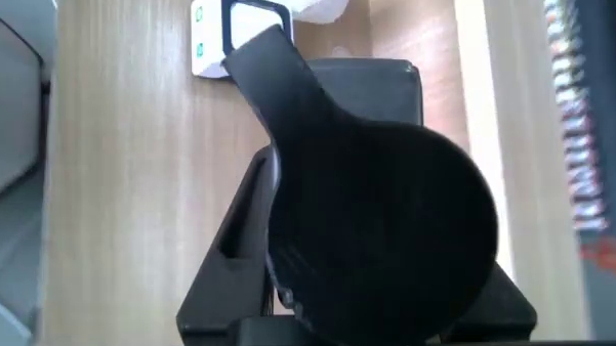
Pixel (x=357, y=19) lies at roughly 22.8 in from the camera.
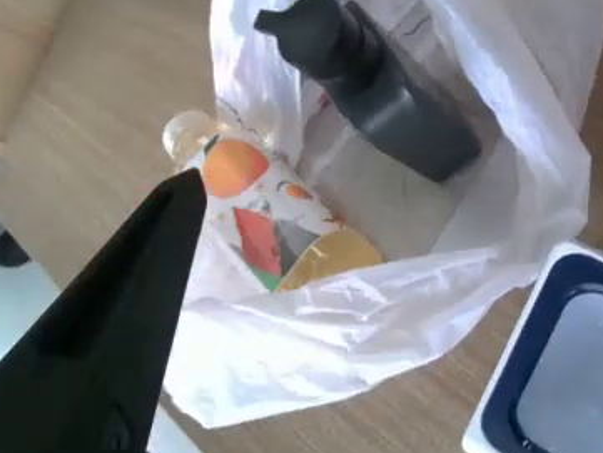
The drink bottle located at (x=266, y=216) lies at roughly 12.0 in from the camera.
